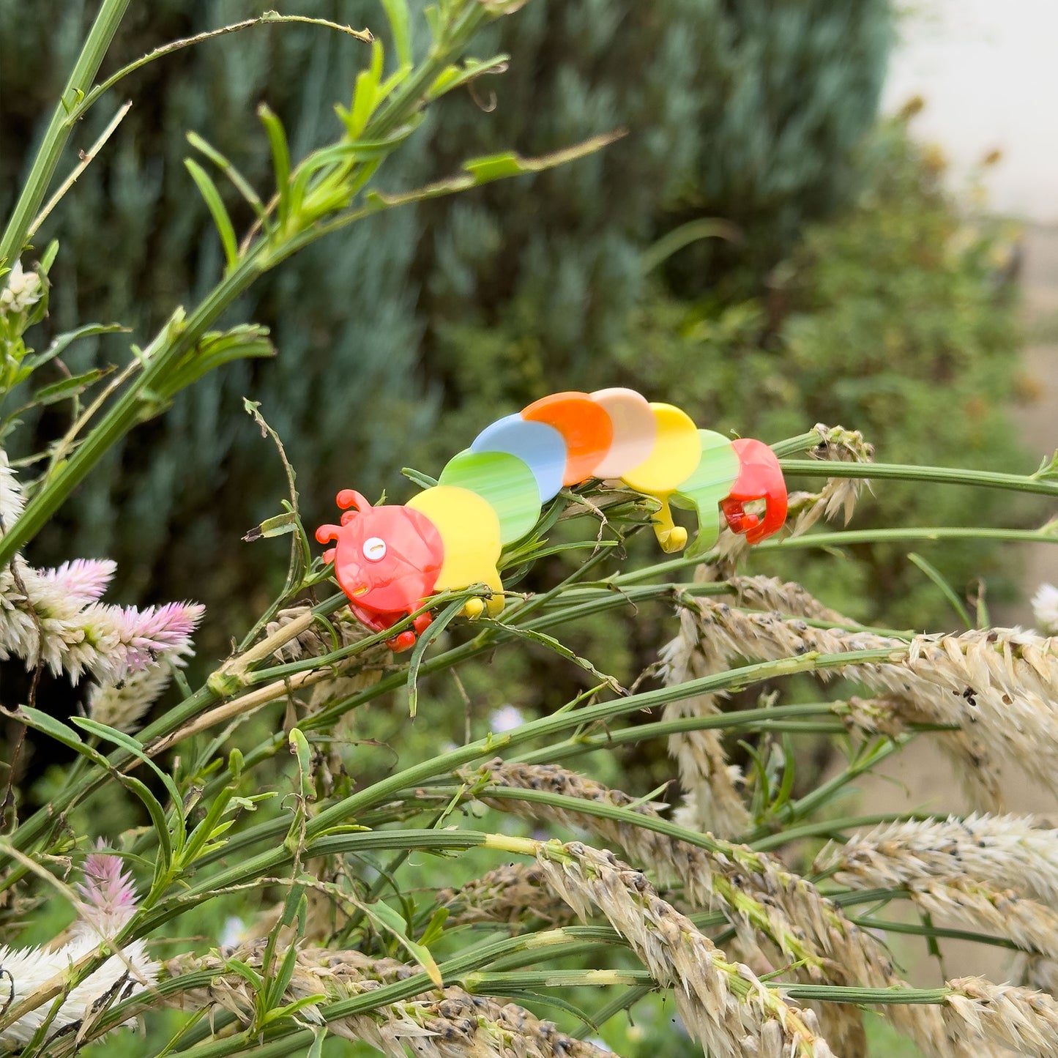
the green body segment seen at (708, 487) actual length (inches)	1.2
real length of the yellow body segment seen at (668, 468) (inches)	1.3
